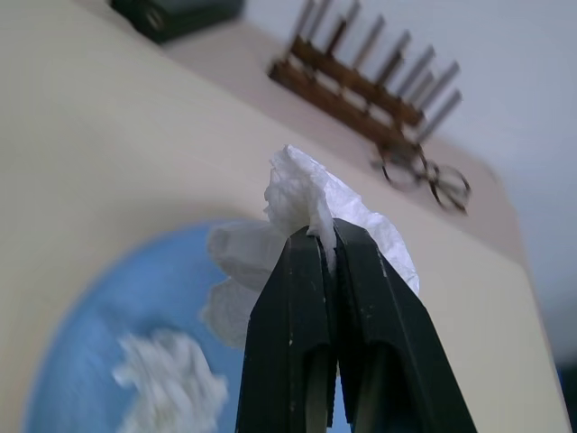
How far does the camera sit from the crumpled white tissue at pixel (347, 212)? -> 104 millimeters
Estimate the distance that separates pixel (316, 280) and pixel (132, 371). -> 137 millimeters
Estimate the distance from the camera to pixel (199, 358). -> 180 millimeters
How far into the scene is pixel (78, 317), counting from the camera? -> 158 millimeters
Distance of pixel (348, 136) from the lens? -> 424 millimeters
What distance is pixel (132, 371) from the camera at? -> 163 millimeters
